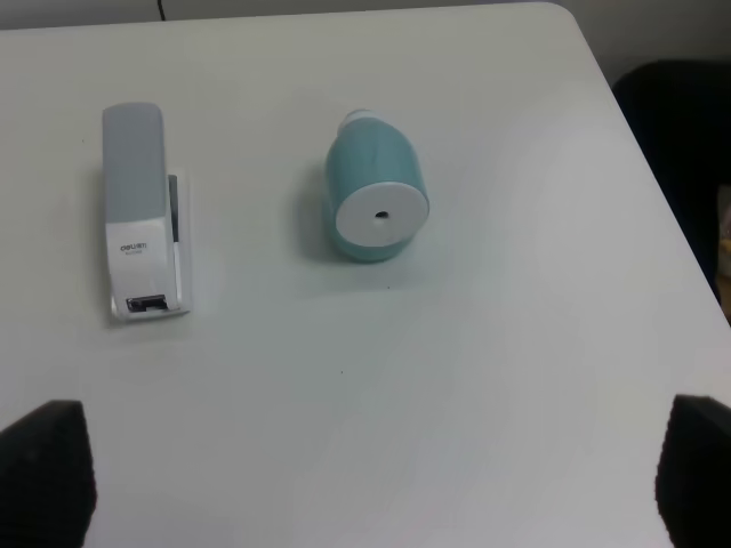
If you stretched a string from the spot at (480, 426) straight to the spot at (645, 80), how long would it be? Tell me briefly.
Roughly 24.8 inches.
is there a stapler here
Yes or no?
yes
